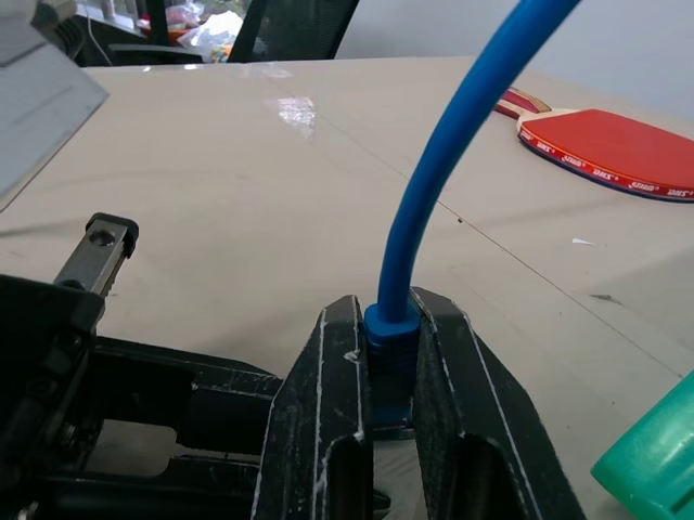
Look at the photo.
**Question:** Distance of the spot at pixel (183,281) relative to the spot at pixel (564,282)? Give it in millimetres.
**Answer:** Around 179 mm

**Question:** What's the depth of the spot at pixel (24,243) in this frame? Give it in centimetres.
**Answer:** Around 19.0 cm

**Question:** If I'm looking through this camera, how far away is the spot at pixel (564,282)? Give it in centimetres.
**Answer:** Around 21.1 cm

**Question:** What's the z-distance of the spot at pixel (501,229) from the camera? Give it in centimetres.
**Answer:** Around 24.8 cm

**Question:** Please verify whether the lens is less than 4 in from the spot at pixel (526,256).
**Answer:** No

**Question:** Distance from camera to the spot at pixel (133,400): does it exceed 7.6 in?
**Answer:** No

